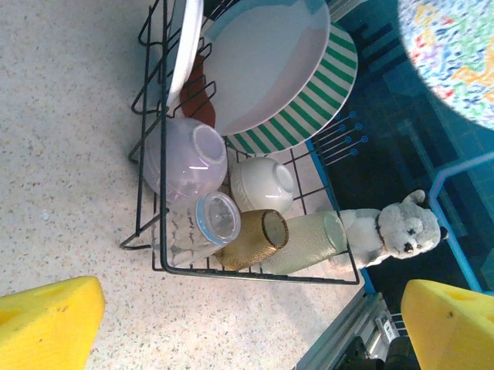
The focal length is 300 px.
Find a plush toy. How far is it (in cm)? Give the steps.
Position in the image: (402, 231)
Edge pixels: (389, 206), (403, 258)
Apparent size = sqrt((403 - 389)^2 + (258 - 206)^2) = 54 px
Actual size ≈ 10.4 cm
Distance = focal length * actual size / apparent size = 300 * 10.4 / 54 = 57.8 cm
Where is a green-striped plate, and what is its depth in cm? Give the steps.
Position in the image: (323, 96)
Edge pixels: (255, 152), (355, 47)
Apparent size = sqrt((355 - 255)^2 + (152 - 47)^2) = 145 px
Actual size ≈ 20.8 cm
Distance = focal length * actual size / apparent size = 300 * 20.8 / 145 = 43.0 cm
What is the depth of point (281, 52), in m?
0.394
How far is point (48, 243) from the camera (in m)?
0.271
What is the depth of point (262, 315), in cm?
43.6
